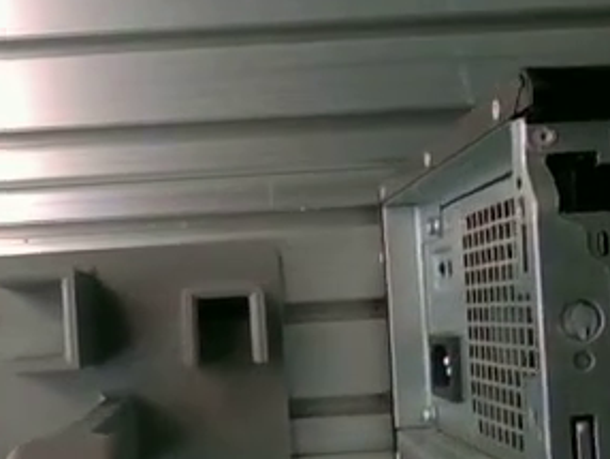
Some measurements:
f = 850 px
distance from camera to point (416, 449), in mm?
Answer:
That's 311mm.
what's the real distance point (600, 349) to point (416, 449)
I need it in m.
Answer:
It's about 0.132m.
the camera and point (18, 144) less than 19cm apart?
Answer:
No.
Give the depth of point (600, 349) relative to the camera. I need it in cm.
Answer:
Around 19.2cm.
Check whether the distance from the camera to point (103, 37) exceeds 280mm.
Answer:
Yes.
